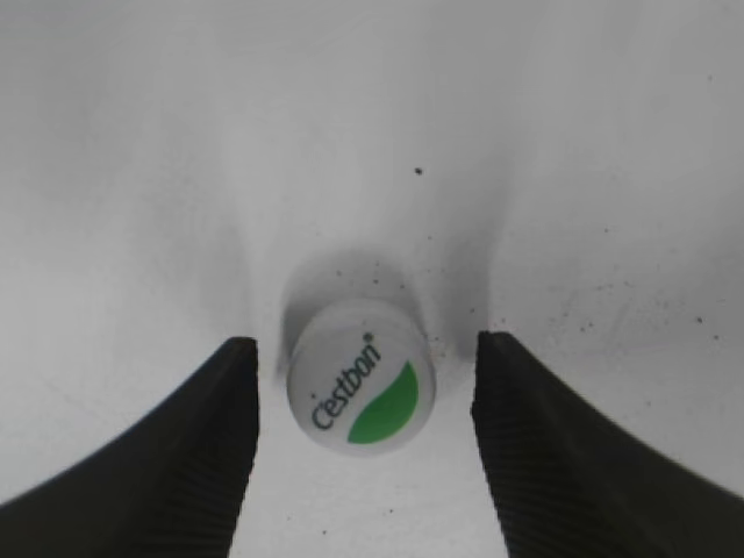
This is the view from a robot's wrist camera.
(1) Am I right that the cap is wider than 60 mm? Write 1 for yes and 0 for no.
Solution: 0
